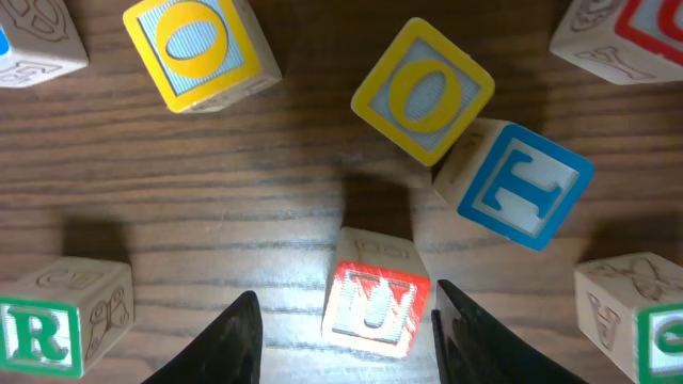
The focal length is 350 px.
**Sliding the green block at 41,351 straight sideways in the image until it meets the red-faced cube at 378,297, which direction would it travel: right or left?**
right

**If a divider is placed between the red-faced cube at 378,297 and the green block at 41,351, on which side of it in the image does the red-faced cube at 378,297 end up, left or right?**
right

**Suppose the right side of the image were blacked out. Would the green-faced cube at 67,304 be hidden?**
no

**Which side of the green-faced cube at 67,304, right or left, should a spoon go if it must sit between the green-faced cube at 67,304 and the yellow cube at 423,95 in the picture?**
right

